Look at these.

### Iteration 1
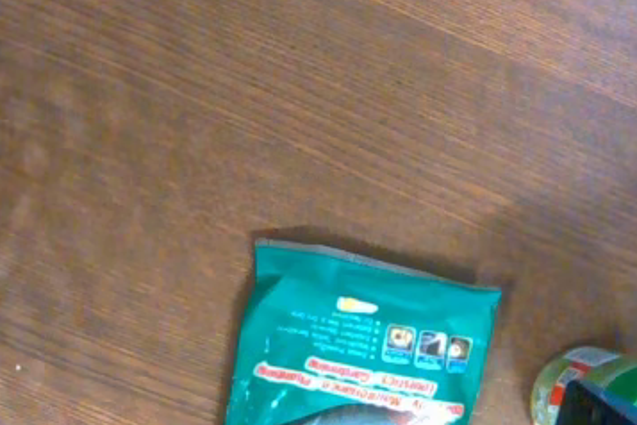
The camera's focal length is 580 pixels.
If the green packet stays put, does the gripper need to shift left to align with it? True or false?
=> False.
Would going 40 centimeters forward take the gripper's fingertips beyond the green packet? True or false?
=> True.

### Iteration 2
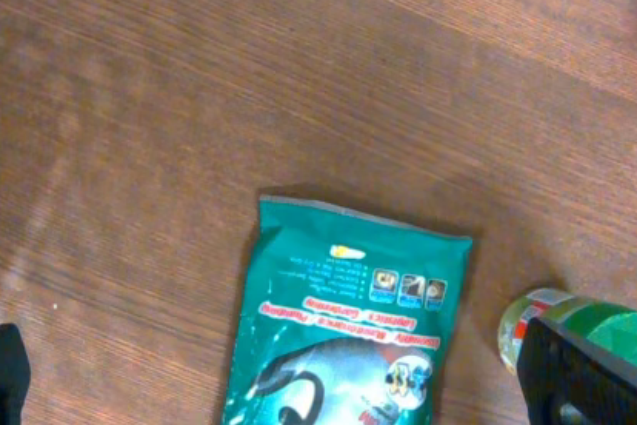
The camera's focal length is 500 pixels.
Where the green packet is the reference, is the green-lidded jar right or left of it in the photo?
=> Right.
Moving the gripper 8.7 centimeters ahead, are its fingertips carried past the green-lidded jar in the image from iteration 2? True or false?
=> False.
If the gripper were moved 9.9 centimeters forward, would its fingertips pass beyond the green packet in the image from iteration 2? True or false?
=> False.
